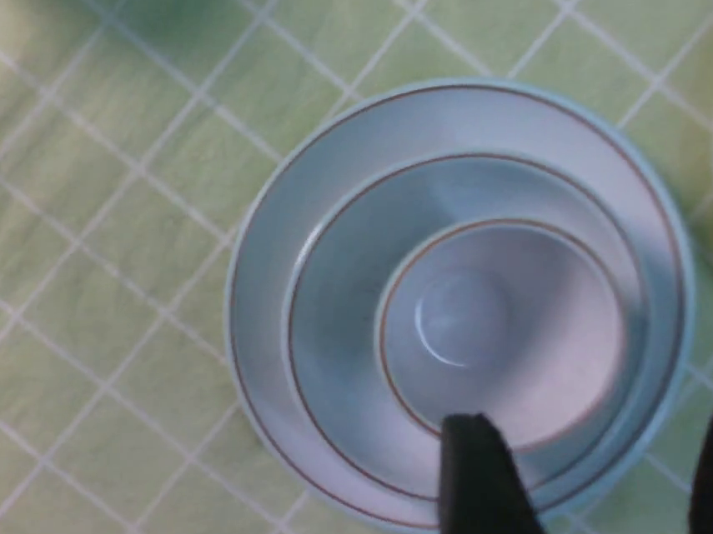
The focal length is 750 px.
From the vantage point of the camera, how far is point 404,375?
30.1 cm

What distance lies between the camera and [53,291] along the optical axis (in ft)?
1.018

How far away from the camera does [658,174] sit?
0.312m

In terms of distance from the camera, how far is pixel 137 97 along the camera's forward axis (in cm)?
30.8

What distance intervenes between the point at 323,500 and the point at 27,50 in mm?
218

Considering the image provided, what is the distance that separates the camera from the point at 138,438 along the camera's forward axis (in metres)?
0.313

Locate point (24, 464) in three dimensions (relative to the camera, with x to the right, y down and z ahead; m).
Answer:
(-0.139, 0.083, 0.312)

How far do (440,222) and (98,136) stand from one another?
145mm

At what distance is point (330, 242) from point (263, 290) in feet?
0.156

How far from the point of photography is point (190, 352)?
31.2 centimetres

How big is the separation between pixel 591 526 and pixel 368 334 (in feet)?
0.417

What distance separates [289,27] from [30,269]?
14.7 cm

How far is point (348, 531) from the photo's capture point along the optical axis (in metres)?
0.317

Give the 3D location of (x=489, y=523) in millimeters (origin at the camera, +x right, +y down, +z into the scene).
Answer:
(15, 29, 85)

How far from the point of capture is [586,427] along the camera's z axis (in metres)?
0.304

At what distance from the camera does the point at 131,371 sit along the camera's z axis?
312 mm

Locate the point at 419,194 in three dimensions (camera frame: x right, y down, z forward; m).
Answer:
(0.022, -0.026, 0.269)

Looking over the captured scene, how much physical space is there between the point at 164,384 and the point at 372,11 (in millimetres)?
175
